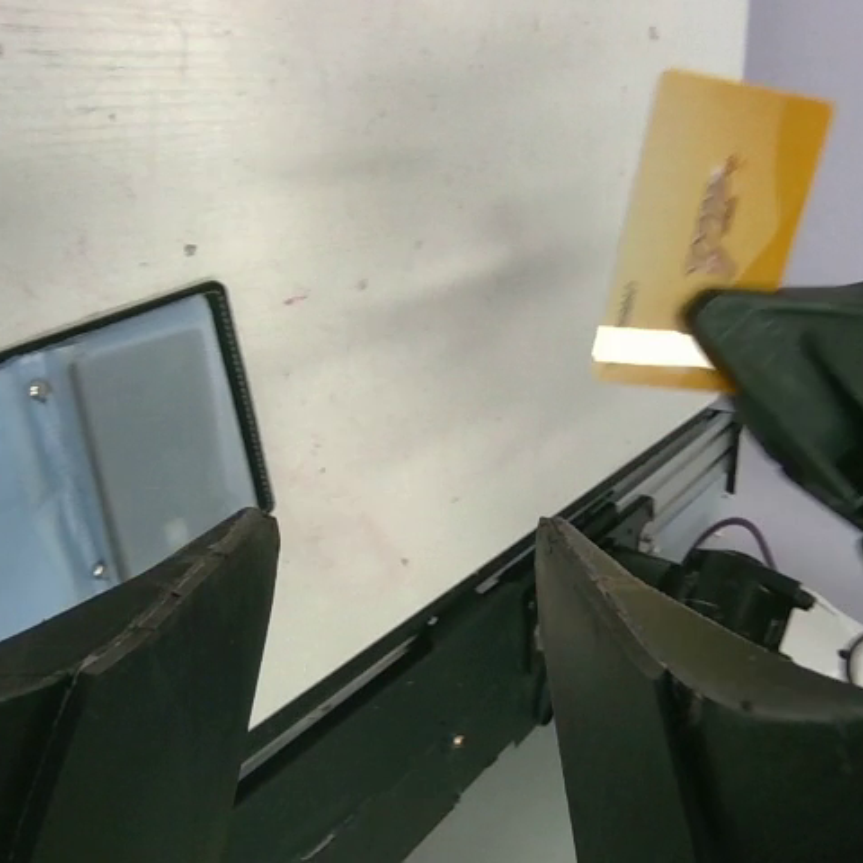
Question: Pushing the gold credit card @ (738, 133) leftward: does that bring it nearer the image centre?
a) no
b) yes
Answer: b)

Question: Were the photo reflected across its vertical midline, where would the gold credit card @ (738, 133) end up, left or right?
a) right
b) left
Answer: b)

